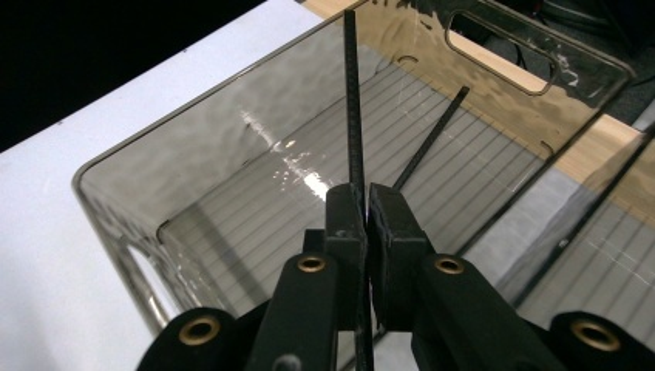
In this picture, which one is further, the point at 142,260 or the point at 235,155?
the point at 235,155

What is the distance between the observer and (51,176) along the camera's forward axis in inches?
10.32

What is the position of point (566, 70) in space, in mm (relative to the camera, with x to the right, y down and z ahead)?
(147, -71, 204)

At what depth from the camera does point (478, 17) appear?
22.8 centimetres

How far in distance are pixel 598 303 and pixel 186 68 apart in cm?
36.0

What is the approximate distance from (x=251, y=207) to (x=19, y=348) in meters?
0.16

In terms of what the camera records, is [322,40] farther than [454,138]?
No

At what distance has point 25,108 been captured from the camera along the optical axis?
12.32 inches

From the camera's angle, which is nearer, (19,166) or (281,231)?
(281,231)

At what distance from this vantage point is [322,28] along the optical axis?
0.707ft

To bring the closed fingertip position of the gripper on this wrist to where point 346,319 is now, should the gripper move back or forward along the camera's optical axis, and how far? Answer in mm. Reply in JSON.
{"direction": "back", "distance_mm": 36}

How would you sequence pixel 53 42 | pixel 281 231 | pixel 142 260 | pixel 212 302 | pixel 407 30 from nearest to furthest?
pixel 142 260
pixel 212 302
pixel 281 231
pixel 407 30
pixel 53 42

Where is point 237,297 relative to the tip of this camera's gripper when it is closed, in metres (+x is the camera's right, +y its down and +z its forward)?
(-0.065, 0.063, 0.095)

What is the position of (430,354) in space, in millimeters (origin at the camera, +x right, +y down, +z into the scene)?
(20, 33, 65)

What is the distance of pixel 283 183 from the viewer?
0.804 feet

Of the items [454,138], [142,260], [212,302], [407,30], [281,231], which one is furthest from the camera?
[407,30]

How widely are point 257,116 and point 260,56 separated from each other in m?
0.11

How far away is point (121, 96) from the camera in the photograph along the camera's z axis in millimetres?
301

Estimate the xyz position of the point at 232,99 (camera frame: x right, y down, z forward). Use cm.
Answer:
(-5.8, -5.2, 20.5)

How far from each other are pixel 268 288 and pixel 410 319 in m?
0.15

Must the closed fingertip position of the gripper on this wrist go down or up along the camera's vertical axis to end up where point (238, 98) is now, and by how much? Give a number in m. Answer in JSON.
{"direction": "up", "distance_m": 0.061}

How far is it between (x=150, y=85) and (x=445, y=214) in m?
0.28

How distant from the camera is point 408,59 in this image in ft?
0.97

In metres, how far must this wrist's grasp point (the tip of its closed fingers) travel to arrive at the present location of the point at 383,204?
0.03

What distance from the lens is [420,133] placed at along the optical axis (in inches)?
10.16

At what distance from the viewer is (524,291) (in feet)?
0.65

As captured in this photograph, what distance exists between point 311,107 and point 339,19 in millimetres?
68
